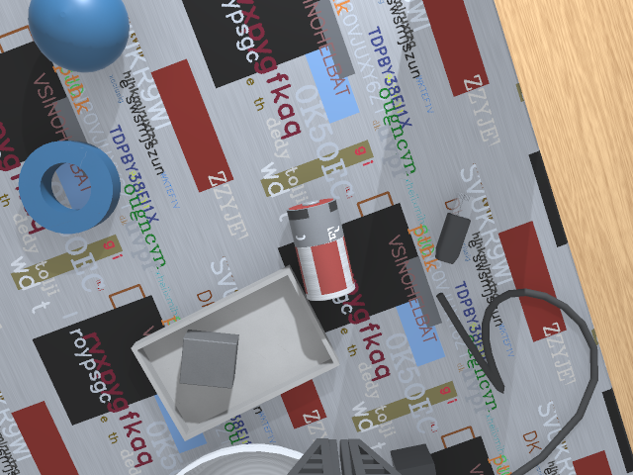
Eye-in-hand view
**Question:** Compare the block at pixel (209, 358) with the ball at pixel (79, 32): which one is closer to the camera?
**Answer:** The ball

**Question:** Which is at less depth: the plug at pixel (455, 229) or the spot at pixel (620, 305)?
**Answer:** The plug at pixel (455, 229)

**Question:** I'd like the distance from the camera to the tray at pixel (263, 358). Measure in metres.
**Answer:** Roughly 0.44 m

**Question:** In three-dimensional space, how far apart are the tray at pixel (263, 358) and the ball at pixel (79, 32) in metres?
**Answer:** Roughly 0.24 m

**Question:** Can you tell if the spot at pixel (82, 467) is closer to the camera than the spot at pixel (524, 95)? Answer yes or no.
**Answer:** Yes

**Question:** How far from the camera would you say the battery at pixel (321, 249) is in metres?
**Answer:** Roughly 0.40 m

